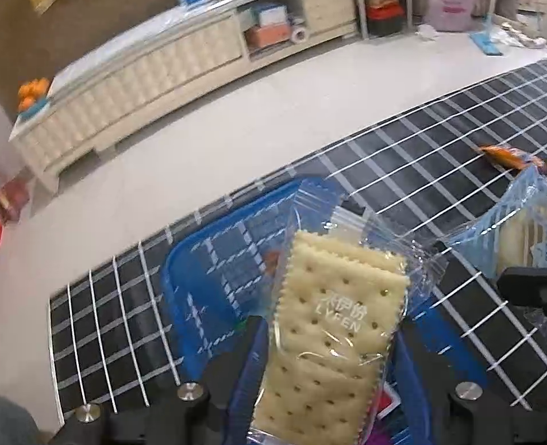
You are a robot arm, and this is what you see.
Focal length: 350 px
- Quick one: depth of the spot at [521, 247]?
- 12.0 centimetres
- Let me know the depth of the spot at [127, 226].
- 119.9 centimetres
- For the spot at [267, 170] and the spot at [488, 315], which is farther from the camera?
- the spot at [267, 170]
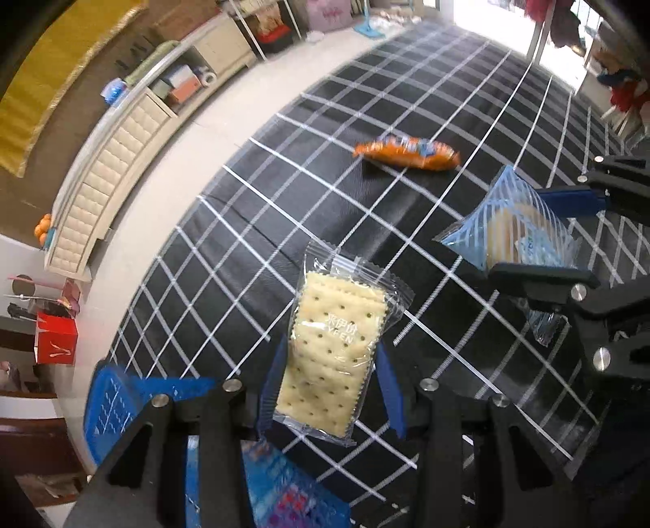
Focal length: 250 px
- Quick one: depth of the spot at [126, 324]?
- 28.3 centimetres
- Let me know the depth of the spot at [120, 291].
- 91.3 centimetres
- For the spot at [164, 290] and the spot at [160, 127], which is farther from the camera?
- the spot at [160, 127]
